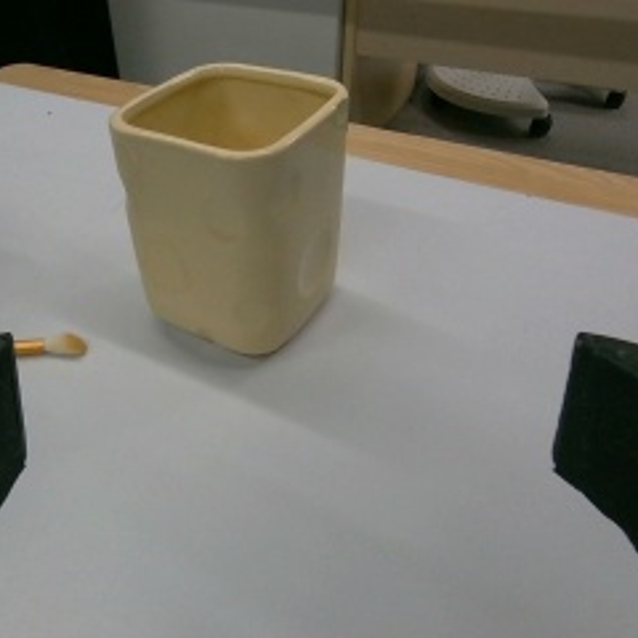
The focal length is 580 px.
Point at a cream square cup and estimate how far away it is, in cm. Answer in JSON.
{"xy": [253, 190], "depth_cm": 21.3}
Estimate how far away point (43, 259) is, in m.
0.354
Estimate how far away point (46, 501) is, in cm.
22.9
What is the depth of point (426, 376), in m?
0.265
